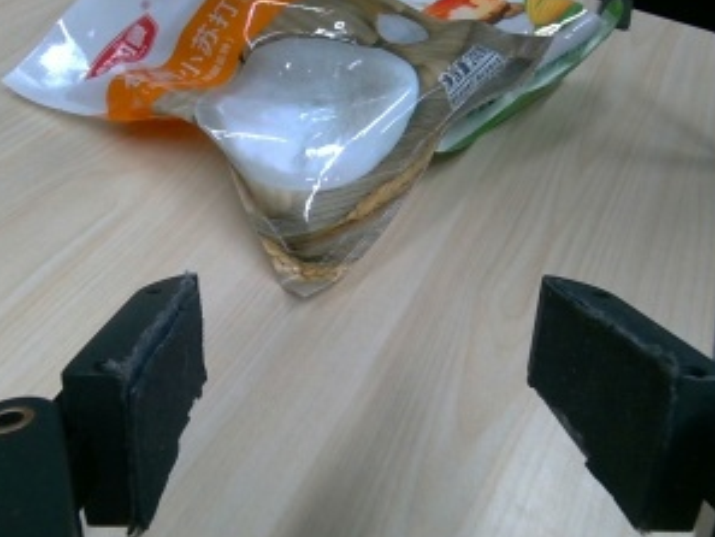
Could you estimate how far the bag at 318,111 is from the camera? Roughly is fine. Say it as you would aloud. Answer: Twenty centimetres
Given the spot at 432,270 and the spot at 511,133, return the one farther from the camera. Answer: The spot at 511,133
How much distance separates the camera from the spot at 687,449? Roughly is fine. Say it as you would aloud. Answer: Seven centimetres
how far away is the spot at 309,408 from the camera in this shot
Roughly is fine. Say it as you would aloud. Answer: Seventeen centimetres
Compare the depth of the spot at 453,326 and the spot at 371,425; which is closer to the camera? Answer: The spot at 371,425
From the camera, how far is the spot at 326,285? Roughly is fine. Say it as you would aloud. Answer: Nineteen centimetres
